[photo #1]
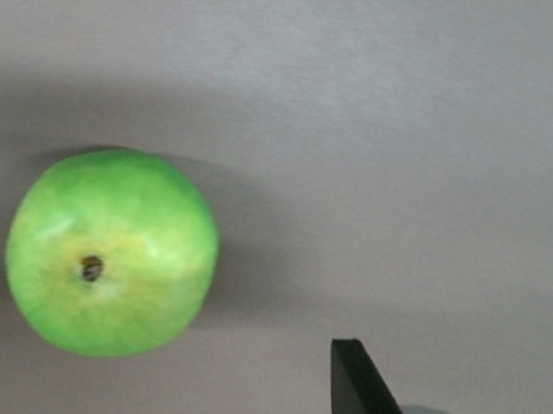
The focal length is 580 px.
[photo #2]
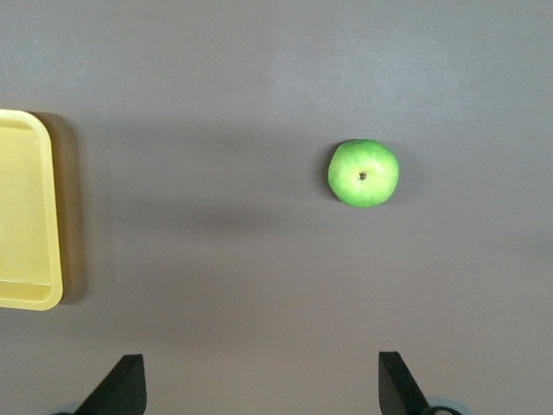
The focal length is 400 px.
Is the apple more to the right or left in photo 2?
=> right
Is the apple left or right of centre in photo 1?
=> left
